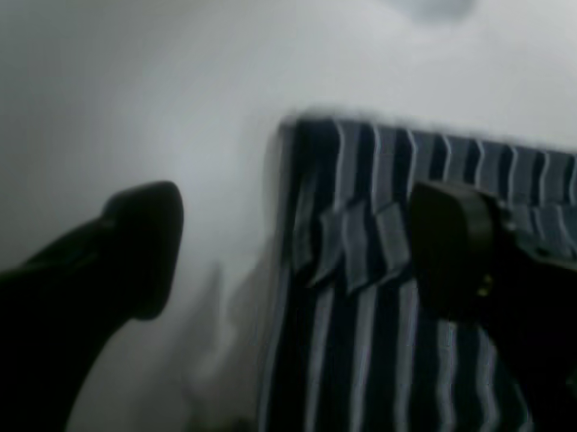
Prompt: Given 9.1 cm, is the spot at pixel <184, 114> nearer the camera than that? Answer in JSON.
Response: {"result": false}

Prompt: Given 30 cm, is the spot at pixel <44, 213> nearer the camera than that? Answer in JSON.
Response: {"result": true}

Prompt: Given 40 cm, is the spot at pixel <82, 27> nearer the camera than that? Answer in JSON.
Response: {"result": true}

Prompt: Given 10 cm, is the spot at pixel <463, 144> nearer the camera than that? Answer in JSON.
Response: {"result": false}

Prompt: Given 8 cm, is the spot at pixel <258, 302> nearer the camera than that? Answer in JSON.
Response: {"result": false}

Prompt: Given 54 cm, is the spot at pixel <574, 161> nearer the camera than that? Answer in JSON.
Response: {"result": true}

